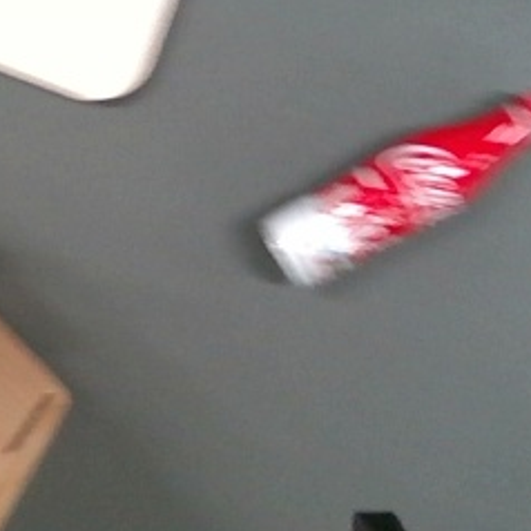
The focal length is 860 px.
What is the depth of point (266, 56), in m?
0.564
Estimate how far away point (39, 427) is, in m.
0.540
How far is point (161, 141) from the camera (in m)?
0.580
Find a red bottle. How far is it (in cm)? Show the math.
Location: (418, 181)
Edges: (397, 144), (438, 221)
Apparent span = √((438 - 397)² + (221 - 144)²) = 87 px
Actual span ≈ 5.5 cm
Distance = focal length × actual span / apparent span = 860 × 5.5 / 87 = 54.4 cm
